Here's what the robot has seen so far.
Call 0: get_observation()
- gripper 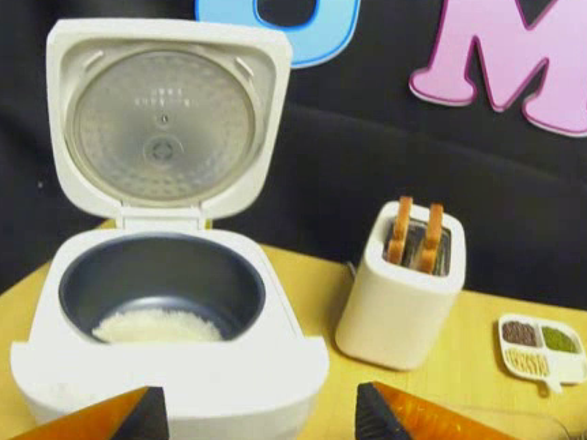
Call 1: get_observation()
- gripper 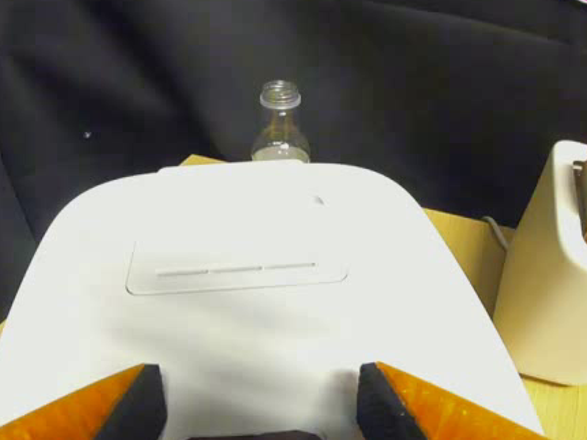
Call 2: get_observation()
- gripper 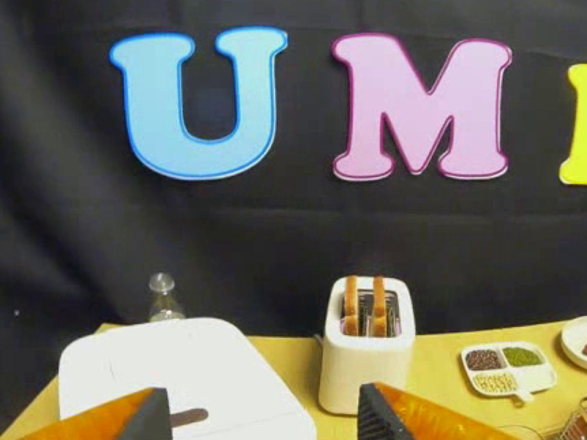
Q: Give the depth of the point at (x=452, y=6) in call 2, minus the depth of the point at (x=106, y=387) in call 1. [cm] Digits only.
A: 54.7
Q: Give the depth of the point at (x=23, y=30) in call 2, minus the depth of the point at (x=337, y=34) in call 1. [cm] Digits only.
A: 19.7
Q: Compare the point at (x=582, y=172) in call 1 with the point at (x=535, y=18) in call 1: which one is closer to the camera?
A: point at (x=582, y=172) in call 1
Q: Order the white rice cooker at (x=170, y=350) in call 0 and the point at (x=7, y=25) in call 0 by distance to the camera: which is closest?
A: white rice cooker at (x=170, y=350) in call 0
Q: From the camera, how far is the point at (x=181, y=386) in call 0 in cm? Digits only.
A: 24.7
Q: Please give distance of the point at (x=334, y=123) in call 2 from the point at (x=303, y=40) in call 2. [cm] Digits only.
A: 18.1
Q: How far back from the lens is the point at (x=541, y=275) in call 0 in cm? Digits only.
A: 73.6
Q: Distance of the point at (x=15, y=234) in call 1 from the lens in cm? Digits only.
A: 75.0
